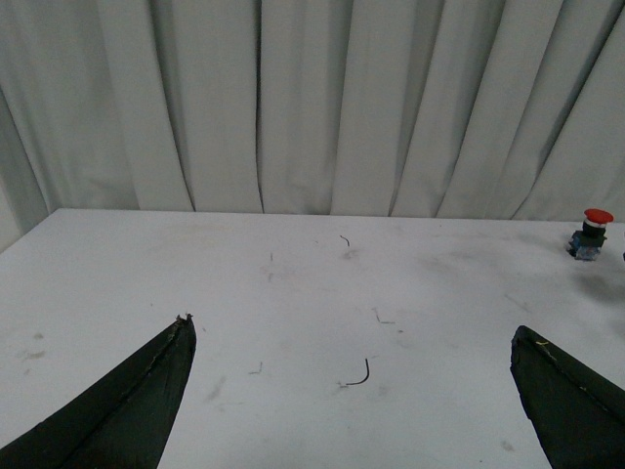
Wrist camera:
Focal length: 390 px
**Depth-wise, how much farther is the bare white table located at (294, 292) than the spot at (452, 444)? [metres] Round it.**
0.18 metres

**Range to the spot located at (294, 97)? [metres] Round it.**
0.57 metres

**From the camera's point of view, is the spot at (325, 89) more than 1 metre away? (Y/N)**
N

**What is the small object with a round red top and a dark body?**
It looks like a red push button, similar to an emergency stop switch.

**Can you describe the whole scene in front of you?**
I see a mostly empty white surface with smudges and a few short dark marks or strands on it. Pale grey pleated fabric hangs behind it, and a small device sits near the right edge. Two dark gripper fingers reach in from the lower corners.

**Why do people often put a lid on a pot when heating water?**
A lid keeps heat in, so the water boils sooner and uses less energy.

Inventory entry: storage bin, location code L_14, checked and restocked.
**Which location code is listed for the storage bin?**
L_14

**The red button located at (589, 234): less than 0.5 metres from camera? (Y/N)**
N

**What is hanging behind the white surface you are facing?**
Pale grey pleated fabric

